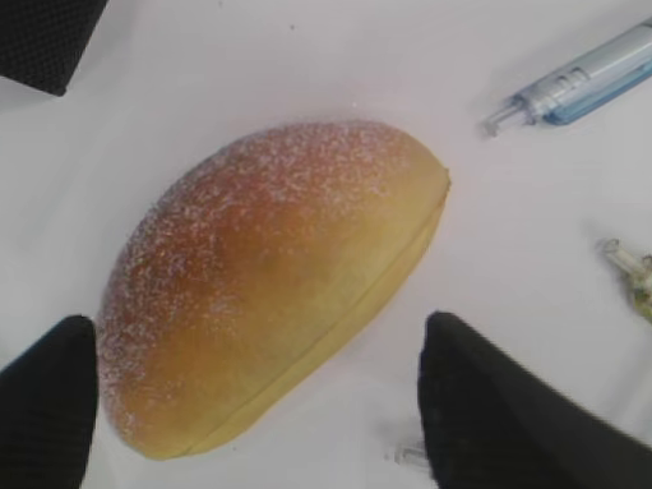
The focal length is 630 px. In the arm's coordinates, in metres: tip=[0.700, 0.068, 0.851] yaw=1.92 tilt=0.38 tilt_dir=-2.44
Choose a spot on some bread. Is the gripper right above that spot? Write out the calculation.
Bread: pixel (272, 278)
Spot straight below the gripper: (270, 330)
Offset right in the image ≈ 0.000 m
Offset up in the image ≈ 0.013 m
Image right, in the arm's axes = (cos(yaw), sin(yaw)) = (cos(1.92), sin(1.92)) = (-0.342, 0.940)
Image up, in the arm's axes = (-sin(yaw), cos(yaw)) = (-0.940, -0.342)
Move = offset right × image right + offset up × image up = 0.000 × (-0.342, 0.940) + 0.013 × (-0.940, -0.342) = (-0.012, -0.004) m
New position = tip + move = (0.700, 0.068) + (-0.012, -0.004) = (0.688, 0.064) m
Length of the move = √((-0.012)² + (-0.004)²) = 0.013 m
Lined up (within 0.02 m)? 0.013 < 0.02, so yes
